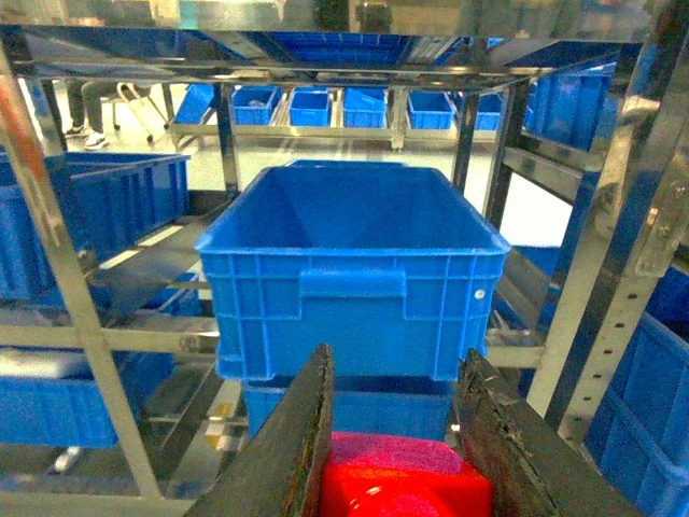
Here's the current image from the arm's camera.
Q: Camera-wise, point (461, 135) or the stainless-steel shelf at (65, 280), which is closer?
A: stainless-steel shelf at (65, 280)
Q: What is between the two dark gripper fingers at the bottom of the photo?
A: A glossy red object.
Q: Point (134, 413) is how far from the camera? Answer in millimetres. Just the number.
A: 717
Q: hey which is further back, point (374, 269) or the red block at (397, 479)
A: point (374, 269)
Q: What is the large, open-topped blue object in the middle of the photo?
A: A plastic bin.
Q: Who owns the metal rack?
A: The photo can't show that.
